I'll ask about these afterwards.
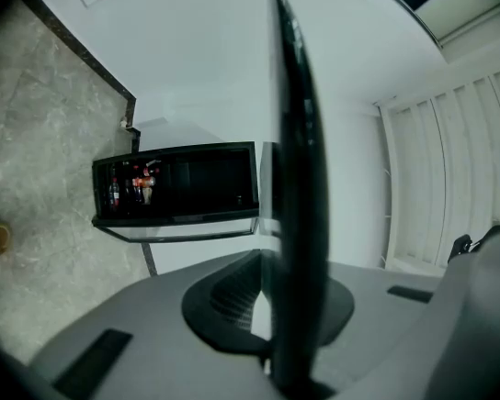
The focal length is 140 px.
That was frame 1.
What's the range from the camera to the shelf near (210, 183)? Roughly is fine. 976 millimeters
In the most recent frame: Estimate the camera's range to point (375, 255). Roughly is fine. 1348 millimeters
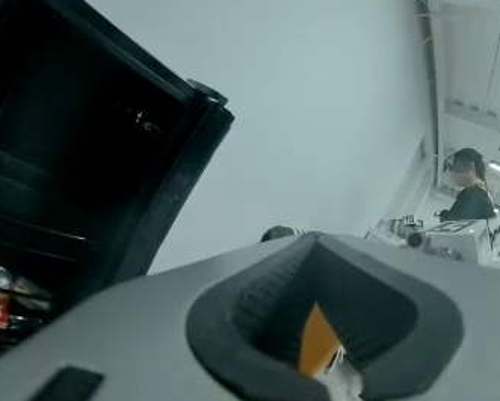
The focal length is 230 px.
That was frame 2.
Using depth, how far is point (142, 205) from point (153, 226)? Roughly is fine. 40 millimeters
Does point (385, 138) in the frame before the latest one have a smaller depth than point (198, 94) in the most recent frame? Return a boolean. False
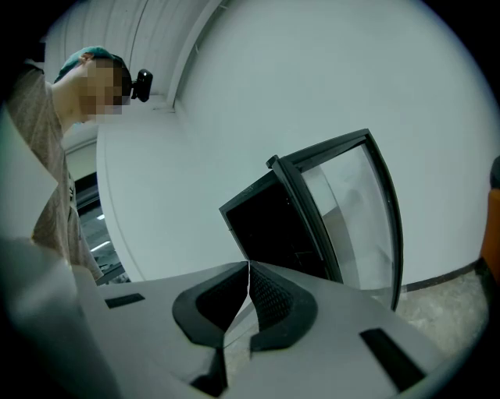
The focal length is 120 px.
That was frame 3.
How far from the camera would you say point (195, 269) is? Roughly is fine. 838 millimeters
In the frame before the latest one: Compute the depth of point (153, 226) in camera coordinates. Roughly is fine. 411 millimeters
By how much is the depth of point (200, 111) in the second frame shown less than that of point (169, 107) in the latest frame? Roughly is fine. 797 millimeters
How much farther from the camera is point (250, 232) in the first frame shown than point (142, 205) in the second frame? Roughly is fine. 604 millimeters
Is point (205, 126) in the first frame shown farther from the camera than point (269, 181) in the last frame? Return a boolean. True
